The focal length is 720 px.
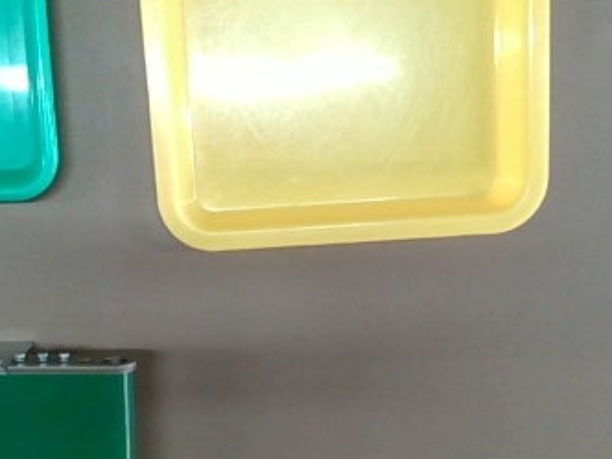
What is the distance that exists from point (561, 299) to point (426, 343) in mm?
103

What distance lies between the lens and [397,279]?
523 mm

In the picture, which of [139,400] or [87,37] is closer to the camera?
[87,37]

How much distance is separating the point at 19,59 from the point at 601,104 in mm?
406

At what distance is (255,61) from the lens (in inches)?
19.59

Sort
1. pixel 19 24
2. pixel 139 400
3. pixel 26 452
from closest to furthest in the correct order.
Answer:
pixel 26 452 < pixel 19 24 < pixel 139 400

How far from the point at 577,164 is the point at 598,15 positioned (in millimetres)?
102

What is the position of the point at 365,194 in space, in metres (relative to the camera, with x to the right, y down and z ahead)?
(0.042, -0.024, 0.515)

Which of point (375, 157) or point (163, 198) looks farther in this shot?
point (375, 157)

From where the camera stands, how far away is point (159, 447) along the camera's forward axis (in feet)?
1.719

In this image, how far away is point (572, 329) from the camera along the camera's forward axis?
21.18 inches

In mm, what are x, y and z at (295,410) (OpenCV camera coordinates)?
(-8, 135, 529)

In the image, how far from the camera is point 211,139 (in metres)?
0.501

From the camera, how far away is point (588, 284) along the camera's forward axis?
535mm

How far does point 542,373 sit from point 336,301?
6.49 inches

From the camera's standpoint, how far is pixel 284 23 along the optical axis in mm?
496

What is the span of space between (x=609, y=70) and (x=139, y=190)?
1.110ft

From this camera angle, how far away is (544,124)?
496 millimetres

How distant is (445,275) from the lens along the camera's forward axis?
1.724ft

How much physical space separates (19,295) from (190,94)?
19.1cm

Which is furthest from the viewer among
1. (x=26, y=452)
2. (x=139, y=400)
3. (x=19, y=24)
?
(x=139, y=400)

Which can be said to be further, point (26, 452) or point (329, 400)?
point (329, 400)

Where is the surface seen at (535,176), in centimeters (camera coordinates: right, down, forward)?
(15.5, -3.6, 49.9)
